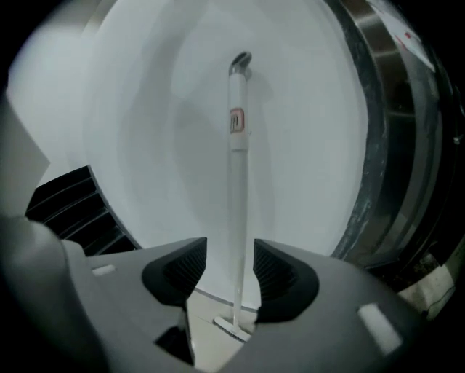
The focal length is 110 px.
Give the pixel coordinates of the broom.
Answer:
[237, 146]

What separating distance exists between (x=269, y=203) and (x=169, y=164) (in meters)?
0.202

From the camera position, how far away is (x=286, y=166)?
13.0 cm

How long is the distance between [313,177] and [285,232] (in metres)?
0.088

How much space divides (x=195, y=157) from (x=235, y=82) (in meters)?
0.132

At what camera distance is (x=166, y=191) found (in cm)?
23.2

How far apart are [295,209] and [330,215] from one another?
0.176 feet

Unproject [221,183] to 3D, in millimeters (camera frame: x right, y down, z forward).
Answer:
(-18, -1, 174)

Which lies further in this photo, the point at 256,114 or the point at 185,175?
the point at 185,175

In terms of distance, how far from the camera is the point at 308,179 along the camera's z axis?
0.124 meters

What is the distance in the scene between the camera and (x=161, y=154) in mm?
206

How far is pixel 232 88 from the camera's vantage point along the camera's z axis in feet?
0.415

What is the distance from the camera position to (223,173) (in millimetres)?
168

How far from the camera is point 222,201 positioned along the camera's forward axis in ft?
0.593

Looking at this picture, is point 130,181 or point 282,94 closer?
point 282,94

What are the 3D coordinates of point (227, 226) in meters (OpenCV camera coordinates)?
(-0.011, 0.075, 0.190)

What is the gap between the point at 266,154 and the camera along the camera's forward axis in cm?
13.5
